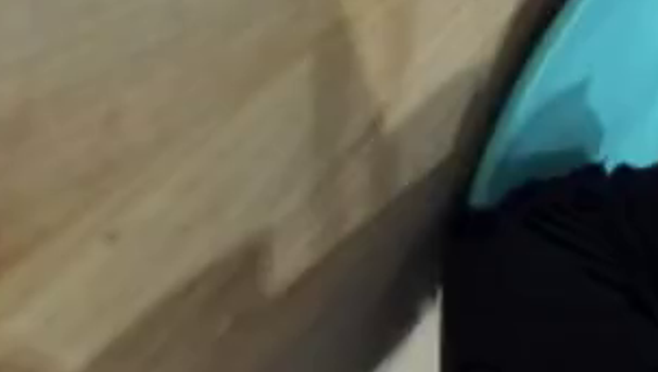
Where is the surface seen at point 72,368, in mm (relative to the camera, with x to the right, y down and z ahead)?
(-27, 19, 90)

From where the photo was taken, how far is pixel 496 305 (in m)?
0.14

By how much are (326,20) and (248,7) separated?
16 mm

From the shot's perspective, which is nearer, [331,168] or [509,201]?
[331,168]

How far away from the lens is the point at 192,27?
0.08 m

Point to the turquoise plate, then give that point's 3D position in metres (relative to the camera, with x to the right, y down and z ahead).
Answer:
(624,64), at (0.072, -0.029, 0.184)

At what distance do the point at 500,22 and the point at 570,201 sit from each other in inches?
1.71

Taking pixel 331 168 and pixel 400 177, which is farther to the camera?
pixel 400 177

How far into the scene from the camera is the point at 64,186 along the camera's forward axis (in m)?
0.08

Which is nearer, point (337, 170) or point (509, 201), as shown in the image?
point (337, 170)

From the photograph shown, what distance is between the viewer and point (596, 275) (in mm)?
146

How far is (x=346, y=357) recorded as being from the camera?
0.15 m

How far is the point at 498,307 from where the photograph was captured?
14.2cm

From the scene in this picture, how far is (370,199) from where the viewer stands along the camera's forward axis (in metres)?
0.13

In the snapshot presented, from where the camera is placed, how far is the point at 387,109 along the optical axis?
0.12 metres

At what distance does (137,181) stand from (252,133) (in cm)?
1.7

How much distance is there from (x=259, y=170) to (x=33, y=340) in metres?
0.03

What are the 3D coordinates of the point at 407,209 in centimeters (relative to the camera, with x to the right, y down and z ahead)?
(1.4, 0.4, 14.4)
